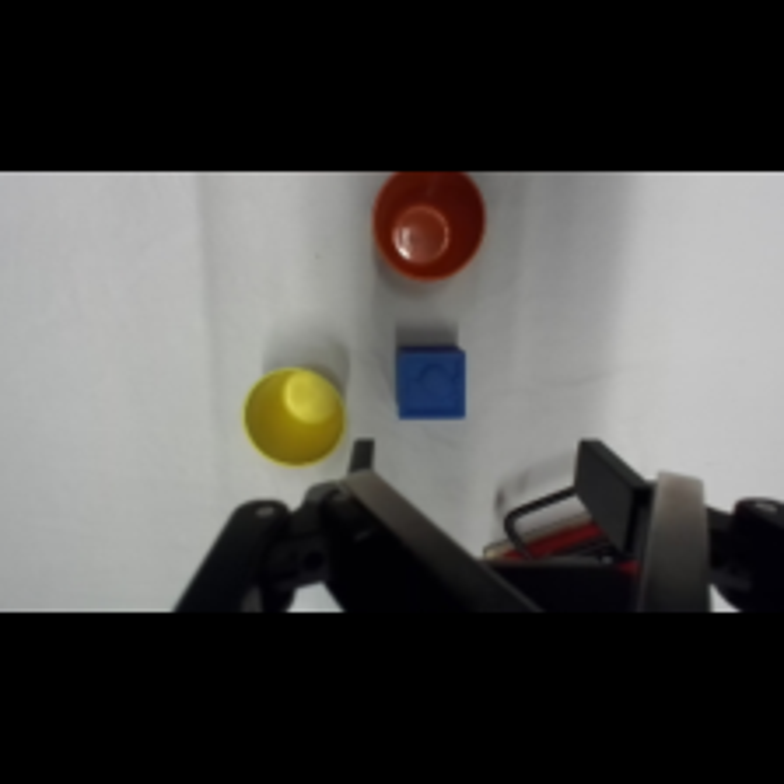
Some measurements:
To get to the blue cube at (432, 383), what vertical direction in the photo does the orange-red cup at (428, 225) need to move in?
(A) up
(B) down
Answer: (B)
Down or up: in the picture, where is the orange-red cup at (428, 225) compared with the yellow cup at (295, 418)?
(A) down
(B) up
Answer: (B)
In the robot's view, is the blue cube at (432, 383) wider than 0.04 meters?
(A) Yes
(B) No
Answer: (A)
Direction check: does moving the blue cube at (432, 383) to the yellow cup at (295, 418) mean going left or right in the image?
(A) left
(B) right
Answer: (A)
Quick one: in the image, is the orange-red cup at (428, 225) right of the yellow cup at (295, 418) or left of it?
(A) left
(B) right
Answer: (B)
